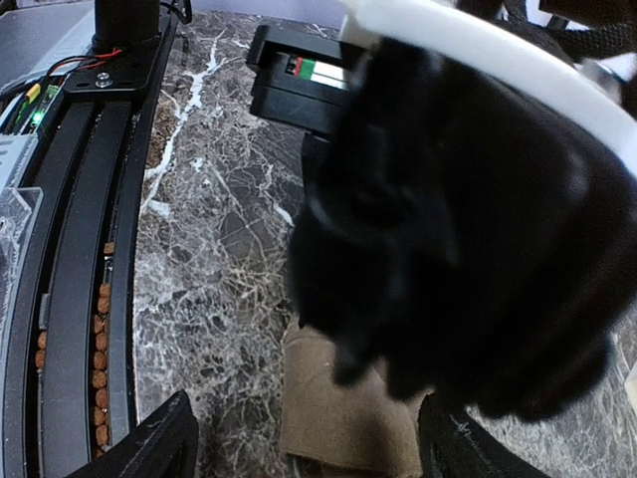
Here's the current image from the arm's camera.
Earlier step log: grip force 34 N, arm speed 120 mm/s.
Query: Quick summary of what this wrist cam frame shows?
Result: A blurry black and white mechanical part looms over a brown object on a dark, white-veined marbled surface, with black rails and wiring on the left and dark gripper tips at the bottom.
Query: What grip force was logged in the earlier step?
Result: 34 N
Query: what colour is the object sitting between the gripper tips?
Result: Brown
Query: Tell me the gap between the fingertips and the point at column 343, row 412. Measure in cm.
Result: Approximately 1.8 cm
